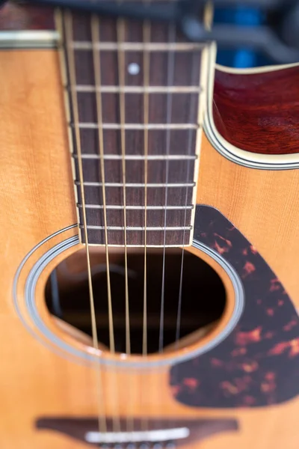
The camera's distance to the guitar neck comes out to 28 cm.
Between point (99, 10) and point (276, 168), the one that lies farther from the camera is point (276, 168).
Looking through the camera, the fret wire at (137, 46) is about 26 cm away.
The scene depth at point (134, 104) is 28 cm.
The scene depth at point (109, 80) is 27 cm.
